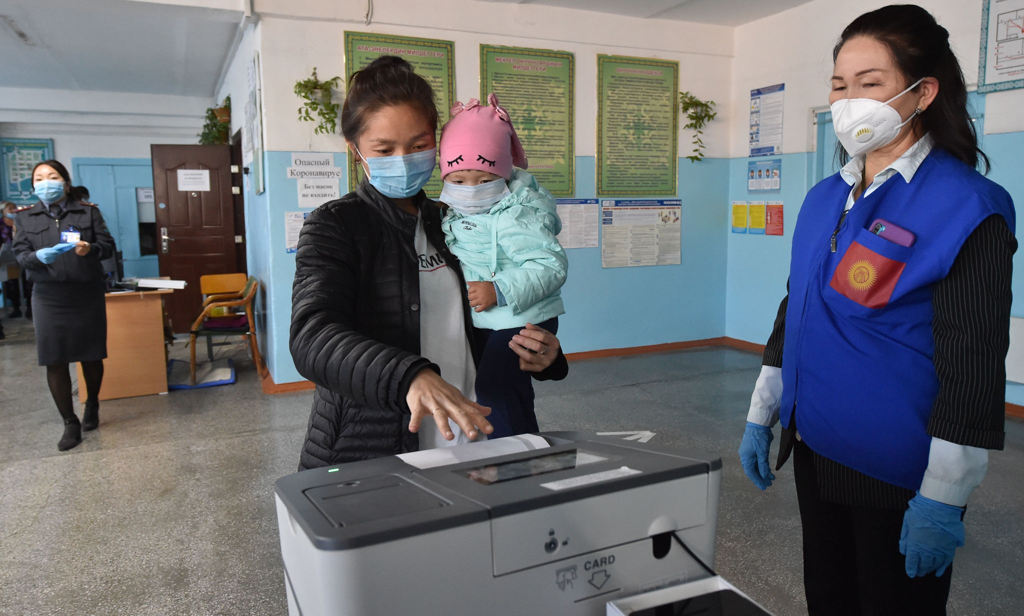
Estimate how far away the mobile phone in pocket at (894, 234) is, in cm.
122.3
